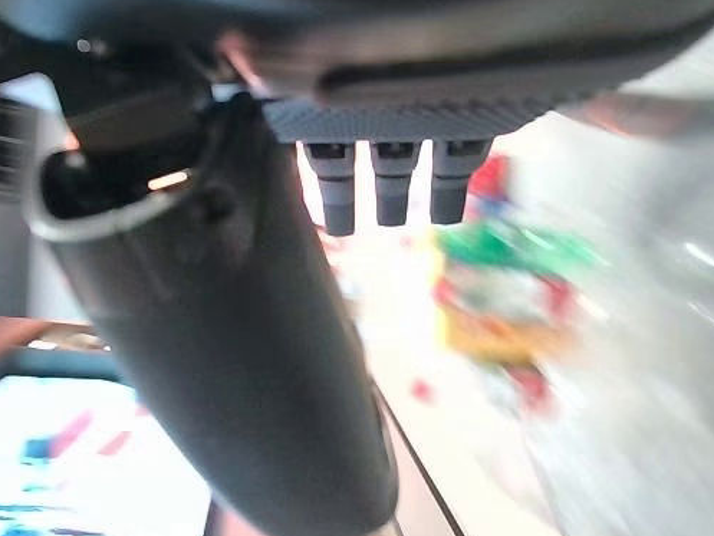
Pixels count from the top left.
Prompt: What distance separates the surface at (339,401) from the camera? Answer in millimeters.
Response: ~83 millimeters.

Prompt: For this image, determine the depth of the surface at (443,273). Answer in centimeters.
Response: ~55.1 centimeters.

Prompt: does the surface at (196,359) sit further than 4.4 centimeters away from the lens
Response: Yes.

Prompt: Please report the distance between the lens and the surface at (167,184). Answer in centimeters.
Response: ~5.3 centimeters.

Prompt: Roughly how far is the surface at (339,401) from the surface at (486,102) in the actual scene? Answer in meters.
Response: ~0.059 meters.

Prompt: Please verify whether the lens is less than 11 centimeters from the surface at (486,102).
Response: Yes.

